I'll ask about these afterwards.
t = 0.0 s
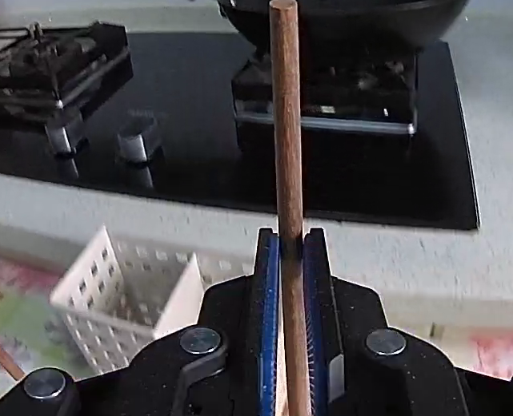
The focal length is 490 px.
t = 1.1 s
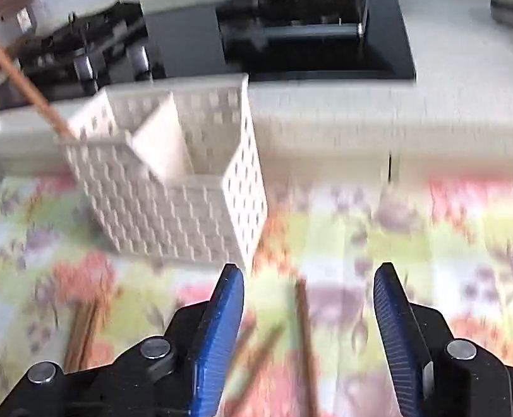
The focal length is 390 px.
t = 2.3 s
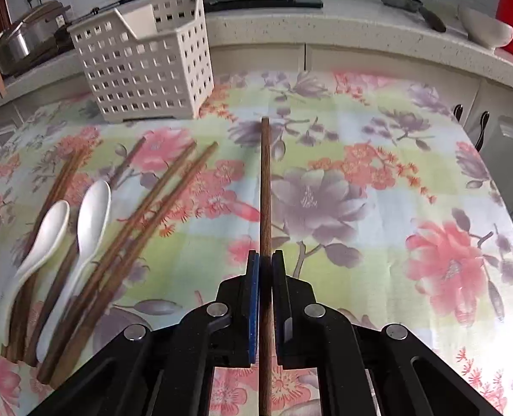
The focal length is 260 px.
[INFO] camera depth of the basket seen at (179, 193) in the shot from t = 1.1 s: 28.9 cm
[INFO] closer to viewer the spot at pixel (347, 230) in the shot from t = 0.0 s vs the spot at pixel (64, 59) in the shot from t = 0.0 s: The spot at pixel (347, 230) in the shot from t = 0.0 s
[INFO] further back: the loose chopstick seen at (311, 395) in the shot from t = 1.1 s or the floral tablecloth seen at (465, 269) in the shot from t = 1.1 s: The floral tablecloth
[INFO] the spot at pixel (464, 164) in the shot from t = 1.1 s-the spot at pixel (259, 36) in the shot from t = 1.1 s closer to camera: The spot at pixel (464, 164) in the shot from t = 1.1 s
